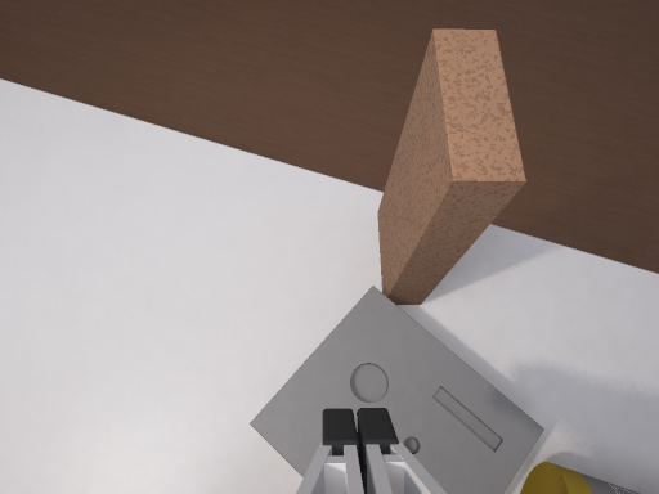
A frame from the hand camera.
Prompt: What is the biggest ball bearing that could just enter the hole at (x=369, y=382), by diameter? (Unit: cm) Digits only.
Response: 2.5

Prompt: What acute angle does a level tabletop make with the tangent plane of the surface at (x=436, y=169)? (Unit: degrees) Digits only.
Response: 90

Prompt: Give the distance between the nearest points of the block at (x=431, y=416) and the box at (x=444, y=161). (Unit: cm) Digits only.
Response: 0.4

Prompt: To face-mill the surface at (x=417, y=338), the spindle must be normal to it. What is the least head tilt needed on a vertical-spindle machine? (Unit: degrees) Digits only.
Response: 0

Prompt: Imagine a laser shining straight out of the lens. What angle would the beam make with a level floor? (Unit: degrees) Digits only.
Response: 68

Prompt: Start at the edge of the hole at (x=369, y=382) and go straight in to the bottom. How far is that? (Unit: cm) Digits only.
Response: 0.7

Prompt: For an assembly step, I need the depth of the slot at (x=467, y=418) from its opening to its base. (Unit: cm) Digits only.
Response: 0.4

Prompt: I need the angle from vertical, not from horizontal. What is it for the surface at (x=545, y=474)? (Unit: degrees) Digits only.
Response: 0

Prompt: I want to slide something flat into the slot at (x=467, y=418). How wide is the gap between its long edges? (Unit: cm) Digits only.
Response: 1.0

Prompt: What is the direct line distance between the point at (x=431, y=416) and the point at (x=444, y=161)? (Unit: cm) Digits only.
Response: 17.6

